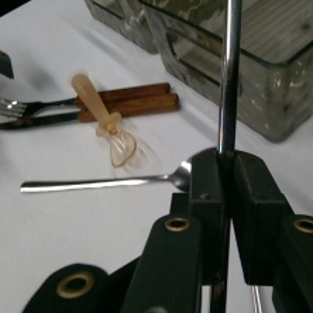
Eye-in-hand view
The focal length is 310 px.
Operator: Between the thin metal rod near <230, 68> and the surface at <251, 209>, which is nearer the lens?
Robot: The surface at <251, 209>, I think.
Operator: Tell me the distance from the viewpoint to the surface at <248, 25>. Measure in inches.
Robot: About 12.3 inches.
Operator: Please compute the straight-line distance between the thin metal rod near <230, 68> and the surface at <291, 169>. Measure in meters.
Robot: They're about 0.139 meters apart.
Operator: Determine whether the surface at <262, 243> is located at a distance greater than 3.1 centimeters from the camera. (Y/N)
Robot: Y
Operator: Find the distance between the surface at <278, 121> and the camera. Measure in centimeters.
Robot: The depth is 20.6 centimeters.
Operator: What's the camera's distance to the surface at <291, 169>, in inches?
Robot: The surface at <291, 169> sits about 8.2 inches away.
